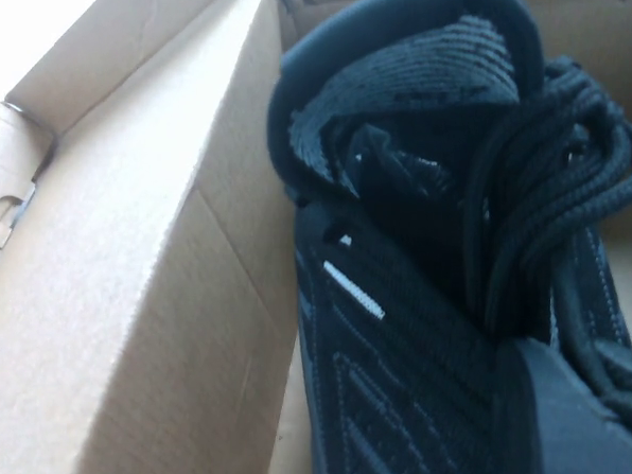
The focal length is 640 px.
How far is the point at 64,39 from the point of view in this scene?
366 millimetres

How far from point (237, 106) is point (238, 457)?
13.8cm

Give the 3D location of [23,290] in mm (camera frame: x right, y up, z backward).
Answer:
(-129, -24, -286)

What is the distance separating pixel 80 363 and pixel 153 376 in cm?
2.2

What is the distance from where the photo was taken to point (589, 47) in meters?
0.296

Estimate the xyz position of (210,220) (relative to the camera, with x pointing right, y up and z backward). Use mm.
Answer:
(-38, 6, -232)

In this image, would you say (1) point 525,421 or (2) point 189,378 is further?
(2) point 189,378

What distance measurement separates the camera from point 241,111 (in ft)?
0.854

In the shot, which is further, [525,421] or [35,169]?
[35,169]

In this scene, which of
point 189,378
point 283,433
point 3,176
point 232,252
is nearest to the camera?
point 189,378

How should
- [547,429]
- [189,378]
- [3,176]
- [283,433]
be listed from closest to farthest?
[547,429] → [189,378] → [283,433] → [3,176]

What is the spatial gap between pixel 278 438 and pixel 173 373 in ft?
0.330

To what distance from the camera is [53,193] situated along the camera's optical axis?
13.91 inches

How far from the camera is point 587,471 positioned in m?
0.067

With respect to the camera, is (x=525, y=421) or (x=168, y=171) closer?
(x=525, y=421)

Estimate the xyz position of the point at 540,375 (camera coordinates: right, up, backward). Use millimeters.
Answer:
(32, -20, -92)

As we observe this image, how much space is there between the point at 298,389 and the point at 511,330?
198 millimetres

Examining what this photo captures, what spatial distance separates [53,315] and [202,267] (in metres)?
0.060

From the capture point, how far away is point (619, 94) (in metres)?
0.314

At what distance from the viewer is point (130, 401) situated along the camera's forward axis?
18.3 cm

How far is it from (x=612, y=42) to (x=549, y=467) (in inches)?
10.75

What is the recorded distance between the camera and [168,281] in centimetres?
20.4

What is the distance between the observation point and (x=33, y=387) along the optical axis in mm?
208
